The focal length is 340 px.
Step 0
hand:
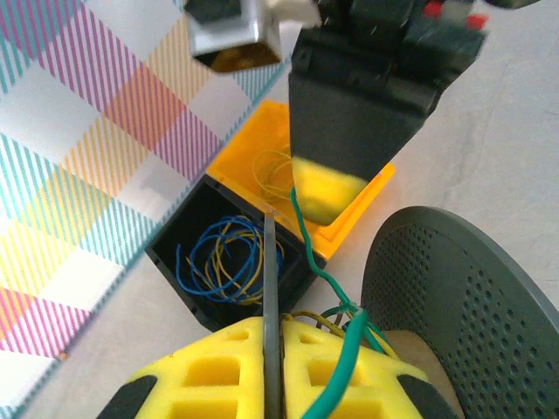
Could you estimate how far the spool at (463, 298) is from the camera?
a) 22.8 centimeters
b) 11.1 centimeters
b
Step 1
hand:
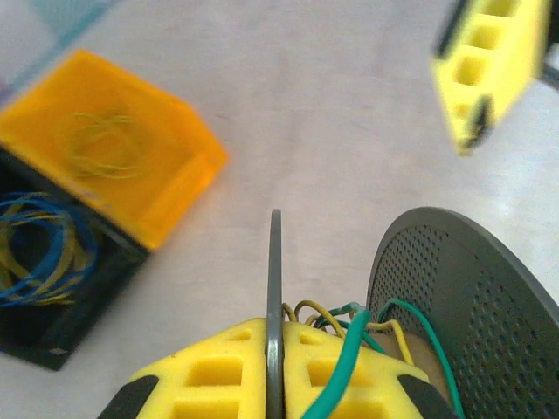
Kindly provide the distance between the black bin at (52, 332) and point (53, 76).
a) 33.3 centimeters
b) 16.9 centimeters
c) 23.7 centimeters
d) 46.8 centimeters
c
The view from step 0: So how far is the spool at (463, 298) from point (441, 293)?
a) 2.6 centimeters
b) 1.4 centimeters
b
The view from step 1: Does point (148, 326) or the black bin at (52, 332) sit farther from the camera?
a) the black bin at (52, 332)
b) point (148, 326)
b
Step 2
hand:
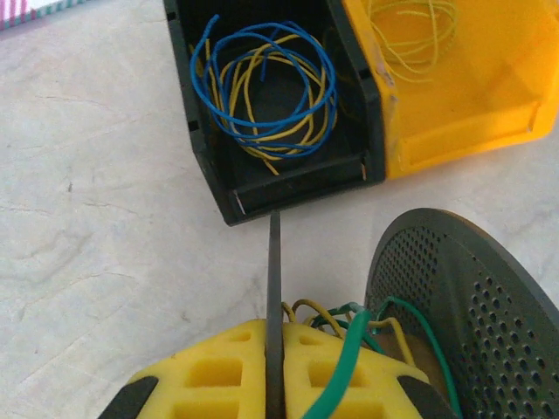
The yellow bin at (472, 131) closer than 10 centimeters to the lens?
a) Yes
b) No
b
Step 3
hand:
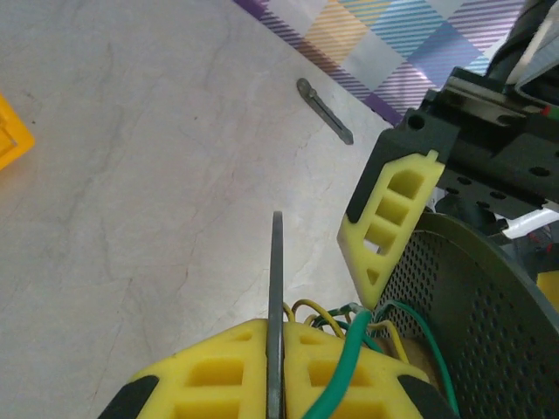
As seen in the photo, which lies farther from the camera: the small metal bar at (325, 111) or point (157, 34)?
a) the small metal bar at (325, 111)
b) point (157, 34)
a
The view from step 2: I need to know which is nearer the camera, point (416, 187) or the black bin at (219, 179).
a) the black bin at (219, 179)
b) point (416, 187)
a
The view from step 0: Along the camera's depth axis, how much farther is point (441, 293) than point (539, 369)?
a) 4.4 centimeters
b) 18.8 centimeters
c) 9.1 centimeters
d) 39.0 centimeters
a
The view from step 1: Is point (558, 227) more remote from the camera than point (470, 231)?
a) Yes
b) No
a
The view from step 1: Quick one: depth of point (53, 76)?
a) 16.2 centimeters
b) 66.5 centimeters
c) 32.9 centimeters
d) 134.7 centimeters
c
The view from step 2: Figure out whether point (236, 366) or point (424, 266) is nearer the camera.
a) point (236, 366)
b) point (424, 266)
a
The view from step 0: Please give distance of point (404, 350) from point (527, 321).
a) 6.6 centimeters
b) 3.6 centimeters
a
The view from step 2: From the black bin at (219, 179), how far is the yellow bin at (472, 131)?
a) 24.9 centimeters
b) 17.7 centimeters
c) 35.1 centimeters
b
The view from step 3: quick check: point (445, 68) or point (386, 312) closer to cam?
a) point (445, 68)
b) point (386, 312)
b
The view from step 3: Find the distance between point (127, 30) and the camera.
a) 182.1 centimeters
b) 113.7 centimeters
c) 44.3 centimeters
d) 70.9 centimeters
c
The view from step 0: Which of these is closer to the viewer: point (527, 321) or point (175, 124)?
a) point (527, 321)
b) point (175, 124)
a
